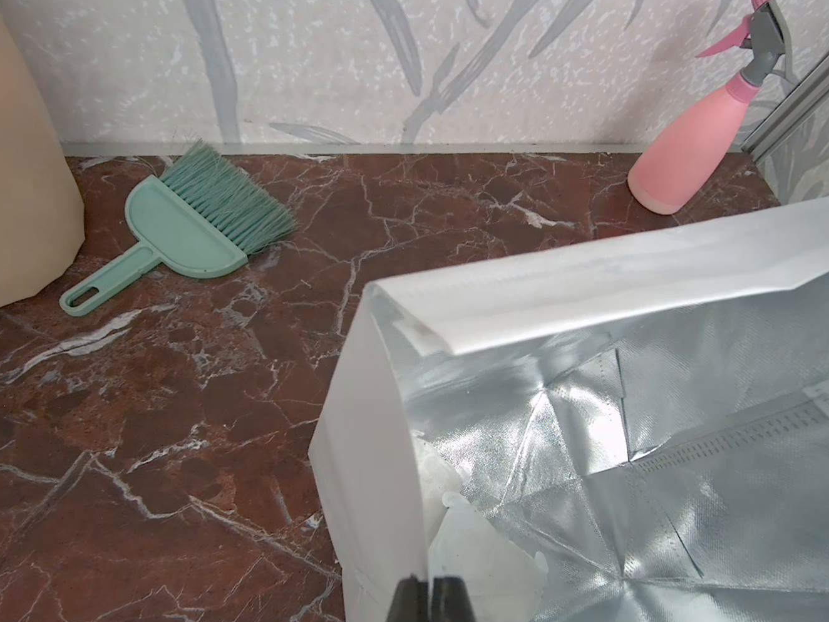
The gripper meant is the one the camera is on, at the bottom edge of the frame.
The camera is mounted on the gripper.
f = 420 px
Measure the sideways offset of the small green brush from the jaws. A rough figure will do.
Left: 8 in.
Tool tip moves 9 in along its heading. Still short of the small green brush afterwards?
Yes.
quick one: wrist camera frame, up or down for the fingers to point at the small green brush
Up.
